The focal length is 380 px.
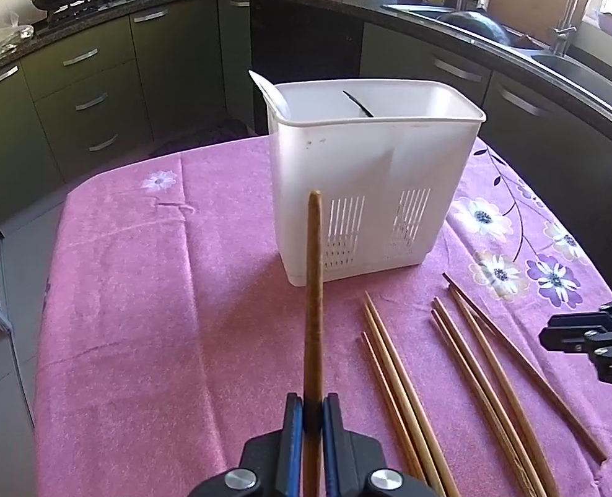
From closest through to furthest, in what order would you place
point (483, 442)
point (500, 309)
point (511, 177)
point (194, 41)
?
point (483, 442), point (500, 309), point (511, 177), point (194, 41)

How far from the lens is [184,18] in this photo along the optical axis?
1.396m

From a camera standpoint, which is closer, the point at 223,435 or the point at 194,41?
the point at 223,435

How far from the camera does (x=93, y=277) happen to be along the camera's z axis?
0.329 meters

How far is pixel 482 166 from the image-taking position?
477 millimetres

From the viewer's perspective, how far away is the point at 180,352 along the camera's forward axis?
0.278 m

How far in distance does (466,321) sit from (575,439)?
0.145 meters

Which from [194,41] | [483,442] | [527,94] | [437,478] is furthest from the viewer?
[194,41]

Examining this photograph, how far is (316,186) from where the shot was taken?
242 mm

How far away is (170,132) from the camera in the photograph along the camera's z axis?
68.98 inches

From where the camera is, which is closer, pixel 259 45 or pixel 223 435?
pixel 223 435

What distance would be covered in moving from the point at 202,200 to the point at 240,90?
57.32 inches

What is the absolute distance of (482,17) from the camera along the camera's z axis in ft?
2.873

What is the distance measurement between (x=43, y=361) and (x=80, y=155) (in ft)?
5.108

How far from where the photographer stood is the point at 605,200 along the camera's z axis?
1.962ft

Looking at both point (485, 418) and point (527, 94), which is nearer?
point (485, 418)

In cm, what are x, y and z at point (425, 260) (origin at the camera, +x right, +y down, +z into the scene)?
(11.3, 1.0, 35.1)

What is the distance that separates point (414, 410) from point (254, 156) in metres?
0.348

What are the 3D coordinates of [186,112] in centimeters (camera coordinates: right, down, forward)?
(-57.9, -68.6, 174.1)

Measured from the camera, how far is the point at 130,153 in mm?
1673

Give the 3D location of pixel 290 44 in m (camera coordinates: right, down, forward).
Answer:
(-0.054, -0.734, 1.224)

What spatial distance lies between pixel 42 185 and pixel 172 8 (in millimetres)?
966

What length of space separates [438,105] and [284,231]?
15.7 centimetres
